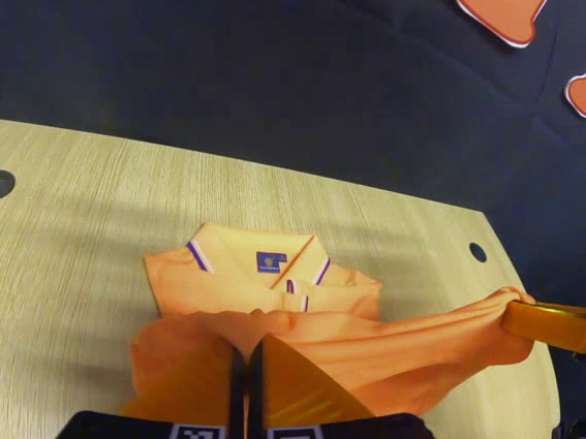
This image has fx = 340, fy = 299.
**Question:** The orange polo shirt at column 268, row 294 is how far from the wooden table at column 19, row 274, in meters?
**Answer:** Straight line: 0.278 m.

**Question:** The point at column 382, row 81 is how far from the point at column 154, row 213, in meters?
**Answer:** Straight line: 0.356 m.

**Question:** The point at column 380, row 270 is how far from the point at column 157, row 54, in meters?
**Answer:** Straight line: 0.453 m.

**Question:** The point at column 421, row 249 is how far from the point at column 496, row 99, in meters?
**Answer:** Straight line: 0.312 m.

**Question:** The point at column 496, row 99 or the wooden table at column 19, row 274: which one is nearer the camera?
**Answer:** It's the wooden table at column 19, row 274.

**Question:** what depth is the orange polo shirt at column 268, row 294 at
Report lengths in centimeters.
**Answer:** The camera is 36.5 cm from the orange polo shirt at column 268, row 294.

